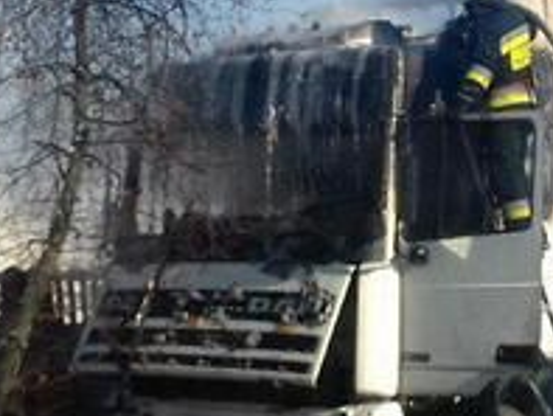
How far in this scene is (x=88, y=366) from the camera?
38.3 ft

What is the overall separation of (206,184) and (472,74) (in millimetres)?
1586

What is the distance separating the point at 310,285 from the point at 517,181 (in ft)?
3.90

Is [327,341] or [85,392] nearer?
[327,341]

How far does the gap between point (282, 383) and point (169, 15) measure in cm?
216

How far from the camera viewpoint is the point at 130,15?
1157 centimetres

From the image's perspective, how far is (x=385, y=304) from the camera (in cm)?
1094

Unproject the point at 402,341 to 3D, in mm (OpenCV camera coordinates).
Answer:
(644, 679, 11190)

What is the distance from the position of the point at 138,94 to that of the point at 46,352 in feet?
5.83

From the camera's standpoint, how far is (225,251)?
447 inches

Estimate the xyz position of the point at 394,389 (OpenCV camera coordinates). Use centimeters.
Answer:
(59, 91, 1107)

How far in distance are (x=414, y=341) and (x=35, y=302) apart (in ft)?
6.64

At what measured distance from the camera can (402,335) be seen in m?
11.2

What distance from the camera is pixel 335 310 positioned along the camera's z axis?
35.0 feet

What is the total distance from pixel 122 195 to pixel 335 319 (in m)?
1.66

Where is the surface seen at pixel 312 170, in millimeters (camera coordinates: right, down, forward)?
(188, -193, 11258)

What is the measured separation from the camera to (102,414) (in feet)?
39.6

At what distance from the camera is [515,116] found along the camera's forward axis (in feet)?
35.9

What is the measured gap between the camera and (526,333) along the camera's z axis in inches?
437
